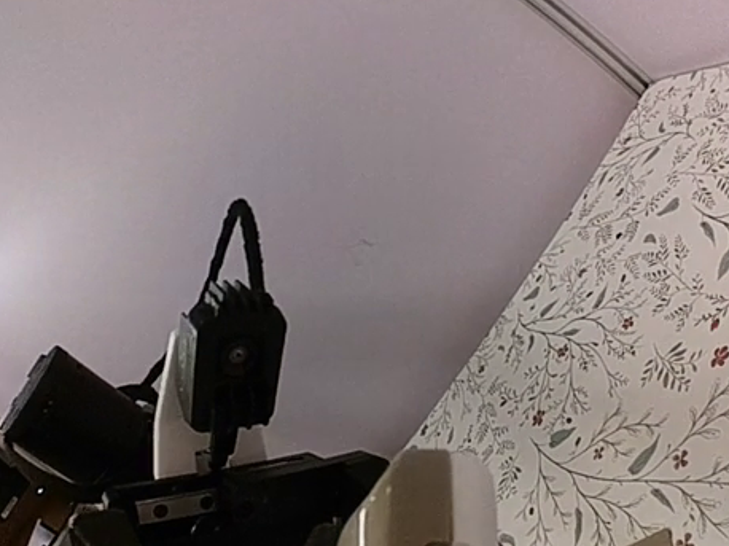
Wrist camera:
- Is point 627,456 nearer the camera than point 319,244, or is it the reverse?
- Point 627,456.
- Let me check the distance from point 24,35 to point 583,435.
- 88.8 centimeters.
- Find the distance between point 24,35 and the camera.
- 65.8 centimeters.
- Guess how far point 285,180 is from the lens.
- 72.8 centimeters.
